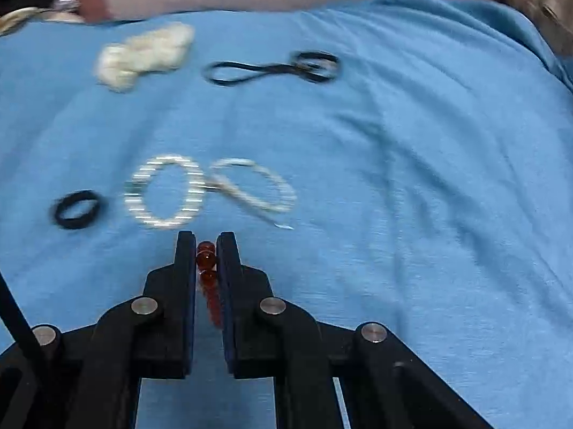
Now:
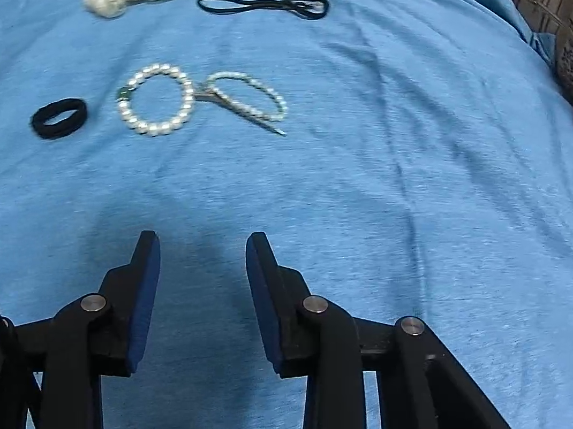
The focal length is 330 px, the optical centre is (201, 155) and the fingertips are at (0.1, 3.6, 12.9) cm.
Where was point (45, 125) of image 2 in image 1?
[62, 218]
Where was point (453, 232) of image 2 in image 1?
[446, 323]
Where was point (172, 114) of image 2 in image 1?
[180, 208]
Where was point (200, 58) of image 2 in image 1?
[207, 142]
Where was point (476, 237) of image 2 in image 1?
[471, 324]
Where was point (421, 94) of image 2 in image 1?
[428, 171]
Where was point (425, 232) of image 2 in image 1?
[417, 326]
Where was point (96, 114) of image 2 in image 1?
[108, 207]
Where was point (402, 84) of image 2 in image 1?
[410, 160]
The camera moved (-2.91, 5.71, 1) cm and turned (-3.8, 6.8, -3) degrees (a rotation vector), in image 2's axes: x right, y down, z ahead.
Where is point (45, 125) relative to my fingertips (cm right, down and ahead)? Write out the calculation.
Same point in image 1: (62, 218)
Lens distortion: too large to triangulate
Depth by eye: about 25.4 cm
Right of the camera: about -13.1 cm
Down from the camera: about -2.5 cm
From the fingertips = (right, down, depth) - fingertips = (-13.1, -2.5, 25.4) - (0.1, 3.6, 12.9) = (-13.2, -6.1, 12.5) cm
Would closing now pinch that exact spot? no
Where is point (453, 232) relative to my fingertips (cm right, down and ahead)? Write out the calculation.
Same point in image 1: (446, 323)
Lens distortion: too large to triangulate
Depth by eye: about 16.7 cm
Right of the camera: about 16.7 cm
Down from the camera: about 5.1 cm
From the fingertips = (right, down, depth) - fingertips = (16.7, 5.1, 16.7) - (0.1, 3.6, 12.9) = (16.6, 1.5, 3.8) cm
Would closing now pinch that exact spot? no
